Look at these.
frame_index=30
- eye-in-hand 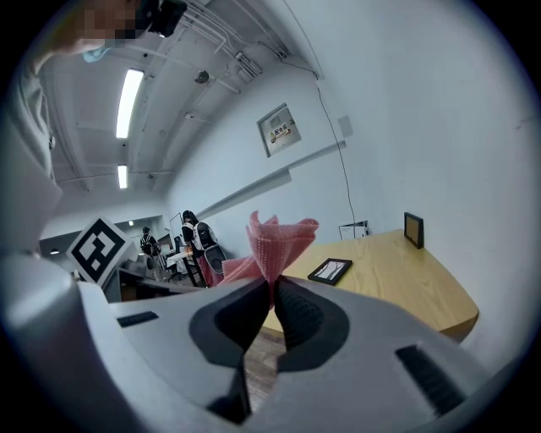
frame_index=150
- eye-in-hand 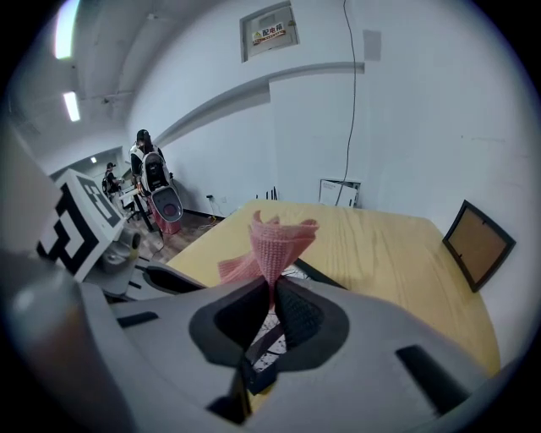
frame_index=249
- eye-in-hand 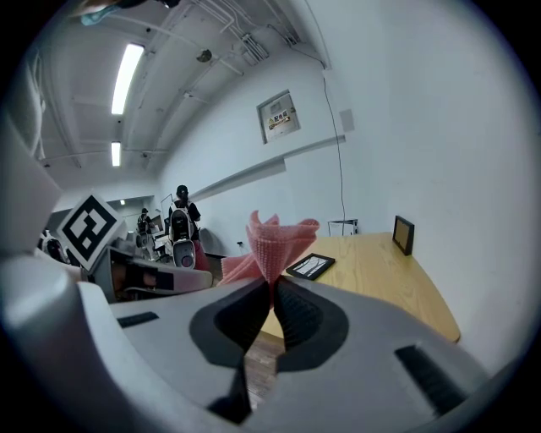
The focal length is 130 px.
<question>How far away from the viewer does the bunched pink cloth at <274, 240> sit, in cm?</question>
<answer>9</answer>
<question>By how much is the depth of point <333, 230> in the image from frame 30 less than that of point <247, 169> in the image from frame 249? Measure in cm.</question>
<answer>34</answer>
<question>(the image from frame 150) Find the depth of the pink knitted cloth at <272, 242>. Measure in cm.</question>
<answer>10</answer>
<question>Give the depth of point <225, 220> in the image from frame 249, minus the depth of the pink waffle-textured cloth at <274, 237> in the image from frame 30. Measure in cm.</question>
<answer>204</answer>
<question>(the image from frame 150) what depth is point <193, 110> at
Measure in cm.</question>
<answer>100</answer>
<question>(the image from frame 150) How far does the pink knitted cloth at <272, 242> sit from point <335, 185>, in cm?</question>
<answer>87</answer>
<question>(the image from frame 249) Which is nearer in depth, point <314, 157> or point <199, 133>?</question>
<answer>point <314, 157></answer>
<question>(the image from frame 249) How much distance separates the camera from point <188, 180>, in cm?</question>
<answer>237</answer>
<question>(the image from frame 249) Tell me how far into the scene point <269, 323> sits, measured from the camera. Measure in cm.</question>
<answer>25</answer>
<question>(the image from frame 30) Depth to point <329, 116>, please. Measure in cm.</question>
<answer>100</answer>
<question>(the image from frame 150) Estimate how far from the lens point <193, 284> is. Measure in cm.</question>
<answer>14</answer>
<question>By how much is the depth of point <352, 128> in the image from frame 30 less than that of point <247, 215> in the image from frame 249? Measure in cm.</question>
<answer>95</answer>
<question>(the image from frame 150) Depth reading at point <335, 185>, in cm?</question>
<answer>81</answer>
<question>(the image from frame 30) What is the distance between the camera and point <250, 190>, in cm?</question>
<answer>185</answer>
